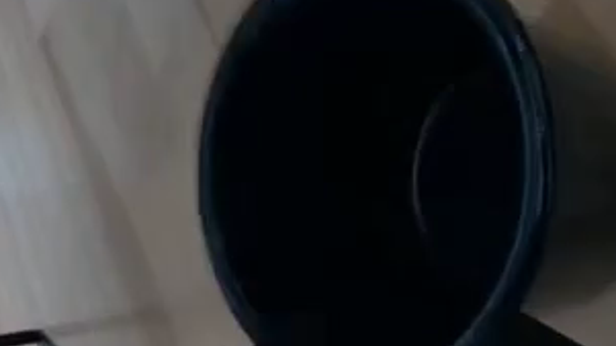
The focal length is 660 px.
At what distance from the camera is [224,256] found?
0.144 metres

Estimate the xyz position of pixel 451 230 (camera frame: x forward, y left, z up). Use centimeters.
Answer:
(19.4, -4.3, -1.7)

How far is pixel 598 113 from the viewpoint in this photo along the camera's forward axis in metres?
0.192

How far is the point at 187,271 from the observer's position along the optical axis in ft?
1.109

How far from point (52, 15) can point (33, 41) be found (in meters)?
0.031

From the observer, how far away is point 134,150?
375 mm

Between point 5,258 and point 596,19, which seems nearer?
point 596,19

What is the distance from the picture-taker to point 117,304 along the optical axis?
0.388 meters

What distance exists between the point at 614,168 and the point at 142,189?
0.835ft

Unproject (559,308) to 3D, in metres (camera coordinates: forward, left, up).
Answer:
(0.198, -0.078, -0.042)

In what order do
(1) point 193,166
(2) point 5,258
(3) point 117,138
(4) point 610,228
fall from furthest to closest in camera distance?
(2) point 5,258 > (3) point 117,138 > (1) point 193,166 > (4) point 610,228

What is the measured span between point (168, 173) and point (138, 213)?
0.123 ft

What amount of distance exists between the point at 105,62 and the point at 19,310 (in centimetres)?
20.7

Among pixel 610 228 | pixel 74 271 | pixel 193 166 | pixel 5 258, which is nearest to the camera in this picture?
pixel 610 228

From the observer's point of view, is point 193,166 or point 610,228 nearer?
point 610,228

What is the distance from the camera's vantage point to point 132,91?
376 millimetres

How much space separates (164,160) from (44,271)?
162 millimetres

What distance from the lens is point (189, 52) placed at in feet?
1.111

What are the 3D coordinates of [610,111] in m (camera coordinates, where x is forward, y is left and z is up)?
(0.189, -0.089, 0.018)

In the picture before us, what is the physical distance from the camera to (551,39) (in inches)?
8.00

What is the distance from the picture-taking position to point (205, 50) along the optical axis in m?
0.329

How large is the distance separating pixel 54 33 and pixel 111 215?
132 mm

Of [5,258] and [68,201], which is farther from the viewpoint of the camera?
[5,258]
